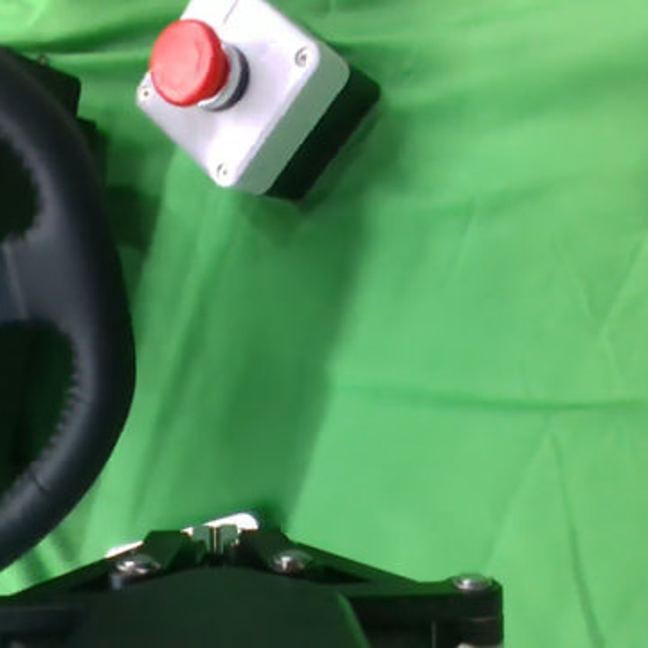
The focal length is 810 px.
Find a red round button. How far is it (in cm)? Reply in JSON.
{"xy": [189, 54], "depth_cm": 32.8}
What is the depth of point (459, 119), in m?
0.365
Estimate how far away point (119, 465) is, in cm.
47.3
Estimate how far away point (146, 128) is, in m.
0.457
